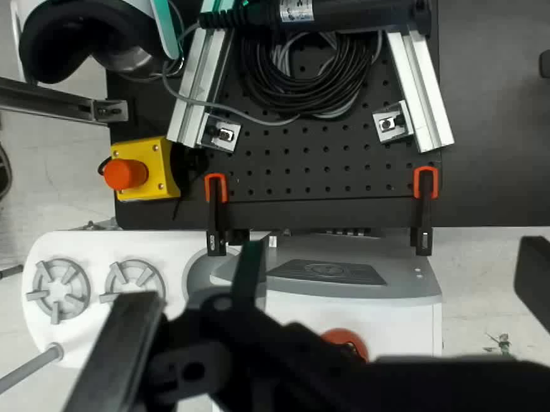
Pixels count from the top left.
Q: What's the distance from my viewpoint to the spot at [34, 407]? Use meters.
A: Roughly 1.651 m.
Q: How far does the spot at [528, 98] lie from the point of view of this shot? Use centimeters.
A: Roughly 52.9 cm.
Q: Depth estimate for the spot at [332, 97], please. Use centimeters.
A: Roughly 53.5 cm.
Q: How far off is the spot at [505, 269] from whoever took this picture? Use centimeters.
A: Roughly 123.5 cm.
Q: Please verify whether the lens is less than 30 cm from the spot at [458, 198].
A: No.
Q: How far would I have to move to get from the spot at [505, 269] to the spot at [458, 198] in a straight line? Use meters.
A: Roughly 0.813 m.
